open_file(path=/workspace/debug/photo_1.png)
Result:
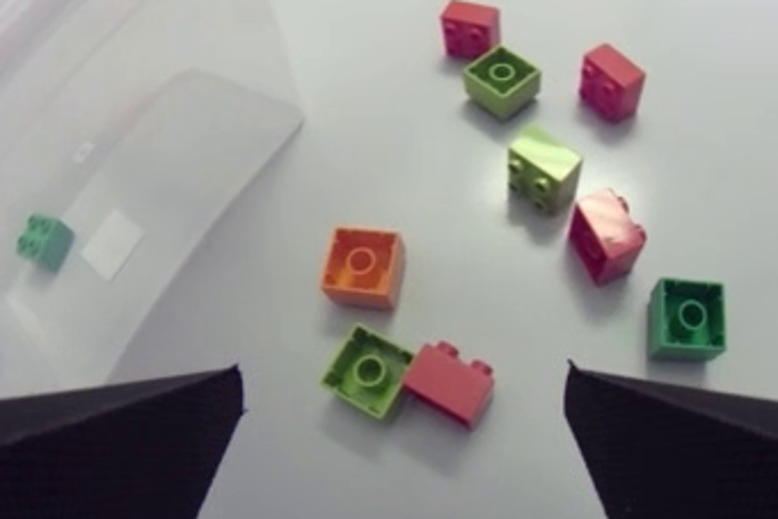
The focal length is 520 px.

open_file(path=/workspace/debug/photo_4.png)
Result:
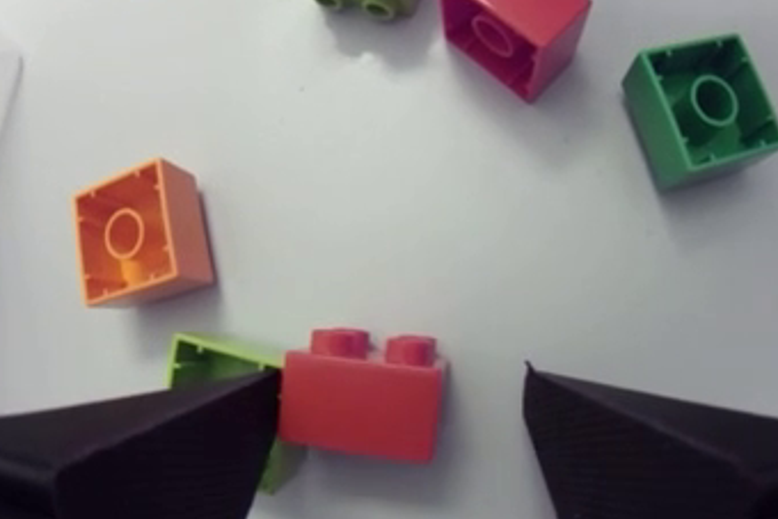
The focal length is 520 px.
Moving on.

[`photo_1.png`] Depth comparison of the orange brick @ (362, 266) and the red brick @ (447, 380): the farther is the orange brick.
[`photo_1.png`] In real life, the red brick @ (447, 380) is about 3 centimeters long.
